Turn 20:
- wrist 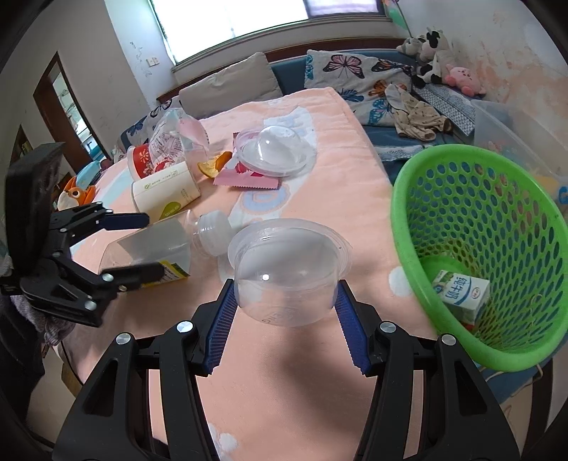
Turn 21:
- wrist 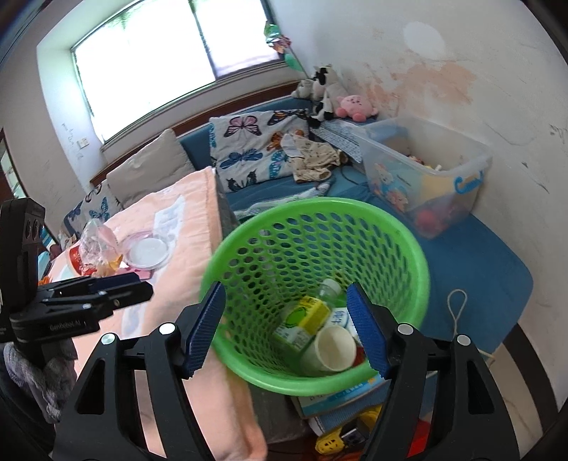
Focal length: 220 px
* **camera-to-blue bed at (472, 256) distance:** 45.4 cm
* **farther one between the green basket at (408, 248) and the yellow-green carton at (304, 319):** the yellow-green carton
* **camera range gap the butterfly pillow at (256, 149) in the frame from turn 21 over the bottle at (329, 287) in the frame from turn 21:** 75.9 cm
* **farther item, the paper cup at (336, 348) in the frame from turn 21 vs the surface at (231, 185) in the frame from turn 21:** the surface at (231, 185) in the frame from turn 21
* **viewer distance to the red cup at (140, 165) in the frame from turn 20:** 32.9 cm
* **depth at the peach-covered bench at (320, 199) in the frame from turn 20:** 21.6 cm
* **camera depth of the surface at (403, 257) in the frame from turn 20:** 14.6 cm
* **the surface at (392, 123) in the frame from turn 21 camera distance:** 73.4 cm
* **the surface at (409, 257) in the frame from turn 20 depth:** 14.3 cm
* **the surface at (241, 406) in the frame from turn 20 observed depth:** 10.8 cm
